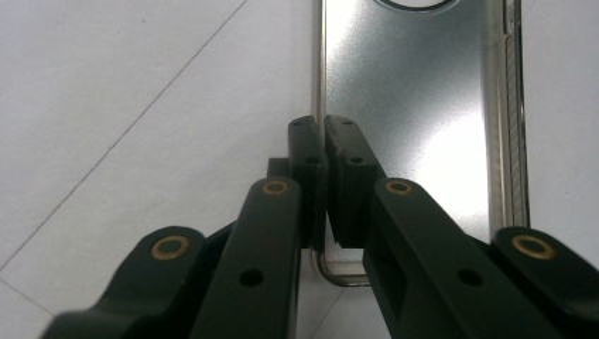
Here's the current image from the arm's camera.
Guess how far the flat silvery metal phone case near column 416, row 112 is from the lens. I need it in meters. 0.12 meters
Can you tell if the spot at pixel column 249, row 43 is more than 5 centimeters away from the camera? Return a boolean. True
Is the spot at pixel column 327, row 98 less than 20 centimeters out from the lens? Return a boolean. True
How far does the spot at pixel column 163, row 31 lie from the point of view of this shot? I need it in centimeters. 11 centimeters
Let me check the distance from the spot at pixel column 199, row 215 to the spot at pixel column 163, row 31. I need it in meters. 0.07 meters
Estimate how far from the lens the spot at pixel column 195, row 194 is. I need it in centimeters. 11 centimeters
